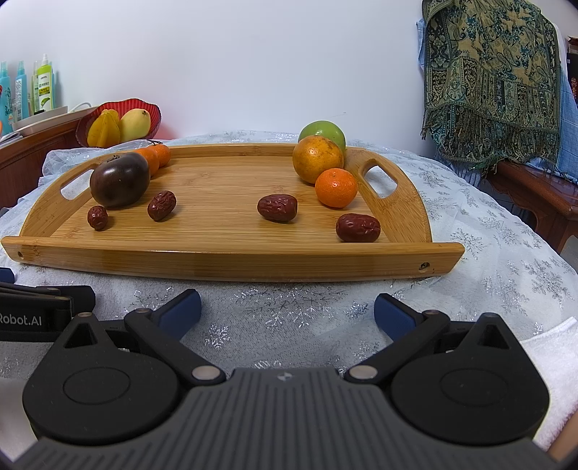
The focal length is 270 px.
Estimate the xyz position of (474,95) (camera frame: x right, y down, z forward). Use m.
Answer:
(0.462, -0.331, 0.477)

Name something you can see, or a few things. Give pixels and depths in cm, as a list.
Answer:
- tray (231,260): 14.7 cm
- cloth-covered worktop (488,260): 18.5 cm

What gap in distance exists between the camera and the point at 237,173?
298 millimetres

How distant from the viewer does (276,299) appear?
0.497 feet

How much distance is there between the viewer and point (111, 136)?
0.44m

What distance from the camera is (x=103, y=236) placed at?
18.2 centimetres

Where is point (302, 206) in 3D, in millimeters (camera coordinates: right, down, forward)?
(14, -20, 230)

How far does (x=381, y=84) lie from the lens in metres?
0.61

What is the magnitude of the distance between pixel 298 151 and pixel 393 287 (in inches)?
6.38

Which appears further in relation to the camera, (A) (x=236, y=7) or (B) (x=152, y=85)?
(B) (x=152, y=85)

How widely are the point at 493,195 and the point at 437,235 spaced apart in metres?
0.52

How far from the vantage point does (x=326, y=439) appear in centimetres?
3.5

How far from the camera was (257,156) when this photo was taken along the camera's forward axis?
359mm

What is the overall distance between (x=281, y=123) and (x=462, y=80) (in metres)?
0.48

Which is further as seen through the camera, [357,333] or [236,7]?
[236,7]

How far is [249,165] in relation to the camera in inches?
12.70

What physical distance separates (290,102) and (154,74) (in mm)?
383

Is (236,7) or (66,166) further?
(236,7)
